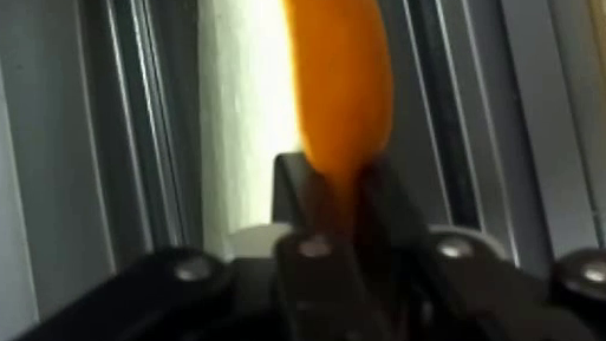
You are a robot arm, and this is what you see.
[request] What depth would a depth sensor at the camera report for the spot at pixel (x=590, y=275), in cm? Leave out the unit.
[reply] 12.8
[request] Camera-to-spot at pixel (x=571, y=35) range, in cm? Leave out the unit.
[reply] 25.6
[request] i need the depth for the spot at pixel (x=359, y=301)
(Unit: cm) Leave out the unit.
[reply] 11.2
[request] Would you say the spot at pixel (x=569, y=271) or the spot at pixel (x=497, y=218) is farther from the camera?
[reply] spot at pixel (x=497, y=218)
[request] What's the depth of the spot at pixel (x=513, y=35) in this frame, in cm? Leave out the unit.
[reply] 26.3
